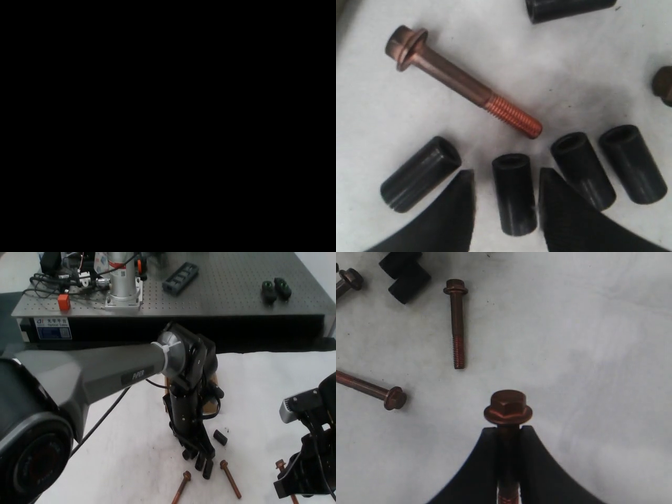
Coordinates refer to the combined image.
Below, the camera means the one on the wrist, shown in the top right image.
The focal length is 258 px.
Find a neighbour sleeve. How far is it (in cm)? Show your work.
Pixel: (583, 170)
Opposite edges: (564, 135), (603, 210)
Size in the image = √((603 - 564)² + (210 - 135)²) = 85 px
True size ≈ 3.7 cm
Depth = focal length × true size / size in the image = 258 × 3.7 / 85 = 11.2 cm
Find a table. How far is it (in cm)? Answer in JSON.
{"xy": [588, 79], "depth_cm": 12.1}
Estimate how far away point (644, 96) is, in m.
0.124
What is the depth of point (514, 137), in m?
0.125
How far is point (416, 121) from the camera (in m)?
0.120
